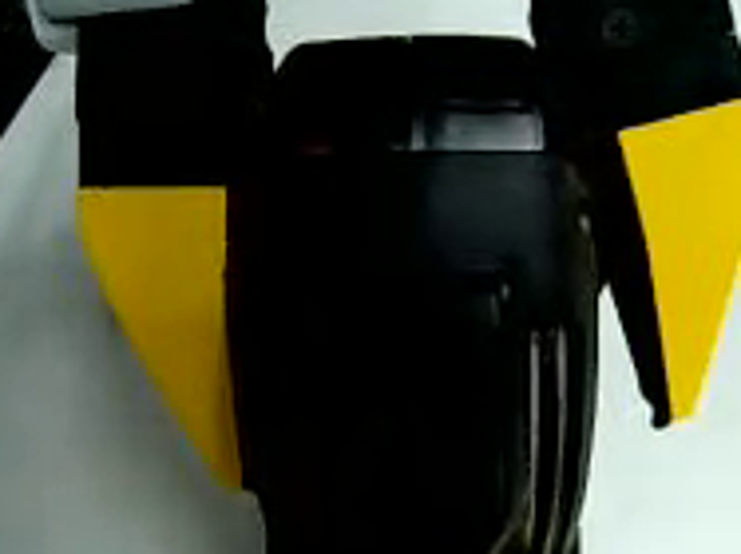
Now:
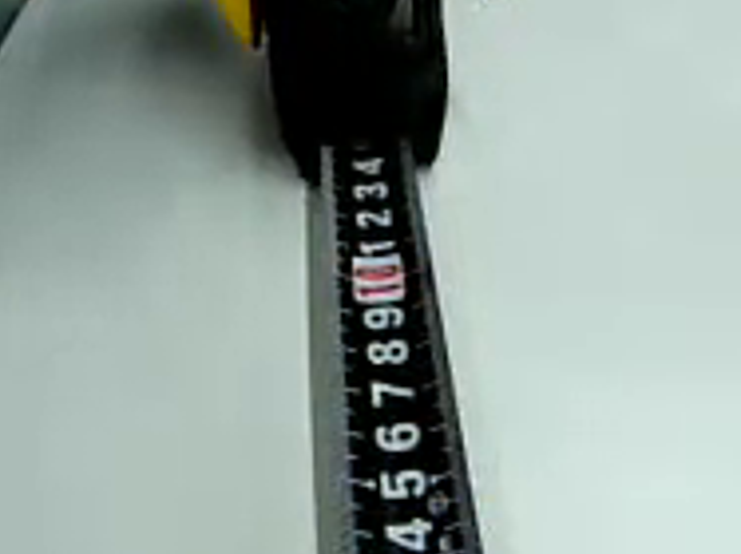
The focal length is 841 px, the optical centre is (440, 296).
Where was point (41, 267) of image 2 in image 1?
out of view
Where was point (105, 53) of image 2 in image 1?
[41, 340]
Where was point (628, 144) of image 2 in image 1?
out of view
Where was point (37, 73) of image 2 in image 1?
out of view
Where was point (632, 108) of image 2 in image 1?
out of view
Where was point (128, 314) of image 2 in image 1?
out of view
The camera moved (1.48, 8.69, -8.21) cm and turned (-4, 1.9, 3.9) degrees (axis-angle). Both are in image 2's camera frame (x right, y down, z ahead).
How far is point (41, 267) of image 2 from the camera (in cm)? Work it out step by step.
In image 1: out of view, so can't triangulate
Depth by eye ≈ 19.3 cm
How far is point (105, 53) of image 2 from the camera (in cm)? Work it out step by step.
In image 1: (41, 340)
Lens distortion: too large to triangulate
Depth by eye ≈ 26.0 cm
